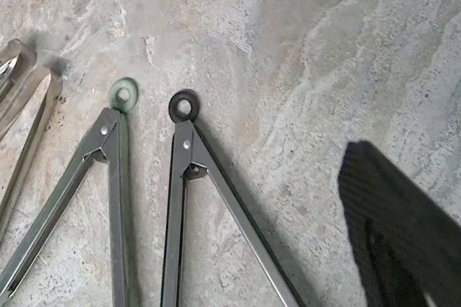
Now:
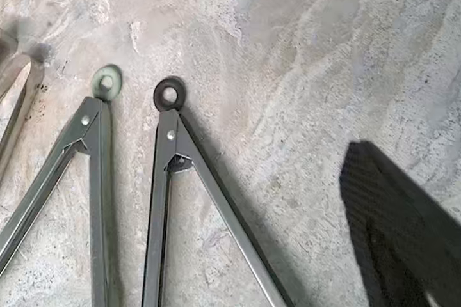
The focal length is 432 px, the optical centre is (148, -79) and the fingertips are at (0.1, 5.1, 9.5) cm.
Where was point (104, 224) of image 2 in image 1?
[122, 229]
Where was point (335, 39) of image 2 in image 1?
[340, 55]
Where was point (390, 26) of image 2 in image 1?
[392, 43]
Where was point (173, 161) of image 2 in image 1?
[188, 170]
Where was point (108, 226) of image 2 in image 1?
[126, 232]
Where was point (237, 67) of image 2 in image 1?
[248, 81]
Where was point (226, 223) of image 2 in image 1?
[240, 229]
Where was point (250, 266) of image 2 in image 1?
[264, 269]
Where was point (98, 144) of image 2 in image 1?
[116, 154]
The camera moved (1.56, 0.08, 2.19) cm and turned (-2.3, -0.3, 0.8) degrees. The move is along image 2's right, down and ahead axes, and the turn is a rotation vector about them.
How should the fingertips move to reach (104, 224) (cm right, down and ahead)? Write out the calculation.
Same point in image 1: (122, 229)
Lens distortion: small
Without the rotation = (122, 229) rotated by (2.3, 0.3, -0.8) degrees = (129, 204)
Parallax in x = 129 - 104 = 25 px
Pixels from centre = 129 - 148 = -19 px
Depth = (focal length * move right - pixels from centre * move ahead) / parallax = (432 * 1.56 - (-19) * 2.19) / 25 = (673.92 - (-41.61)) / 25 = 715.53 / 25 = 28.6 cm
Right of the camera: about -3.0 cm
Down from the camera: about 18.8 cm
Offset = (right, down, depth) - fingertips = (-3.0, 18.8, 28.6) - (0.1, 5.1, 9.5) = (-3.1, 13.7, 19.1) cm
Between the fingers? no
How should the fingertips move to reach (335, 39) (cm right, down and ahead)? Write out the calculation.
Same point in image 1: (340, 55)
Lens distortion: small
Without the rotation = (340, 55) rotated by (2.3, 0.3, -0.8) degrees = (342, 34)
Parallax in x = 342 - 335 = 7 px, too small to triangulate
Estimated depth: about 30.6 cm
Right of the camera: about 13.2 cm
Down from the camera: about 7.8 cm
Offset = (right, down, depth) - fingertips = (13.2, 7.8, 30.6) - (0.1, 5.1, 9.5) = (13.1, 2.7, 21.1) cm
Between the fingers? no
